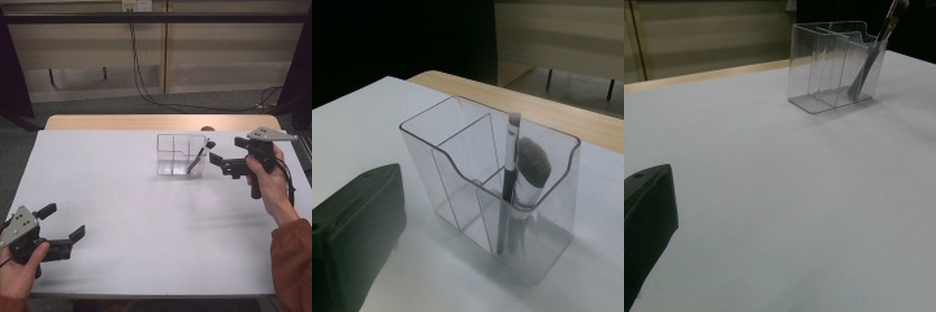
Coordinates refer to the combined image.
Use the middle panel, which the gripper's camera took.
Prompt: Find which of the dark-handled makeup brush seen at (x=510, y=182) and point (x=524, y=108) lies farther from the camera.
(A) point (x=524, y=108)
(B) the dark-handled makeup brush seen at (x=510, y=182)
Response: A

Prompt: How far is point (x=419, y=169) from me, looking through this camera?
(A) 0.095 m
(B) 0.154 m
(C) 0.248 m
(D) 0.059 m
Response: C

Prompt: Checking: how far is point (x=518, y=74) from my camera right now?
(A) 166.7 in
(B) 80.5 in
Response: B

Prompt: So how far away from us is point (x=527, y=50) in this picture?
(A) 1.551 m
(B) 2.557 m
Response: A

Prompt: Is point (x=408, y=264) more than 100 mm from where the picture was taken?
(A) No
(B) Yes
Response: B

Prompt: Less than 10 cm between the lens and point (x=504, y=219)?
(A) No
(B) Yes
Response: A

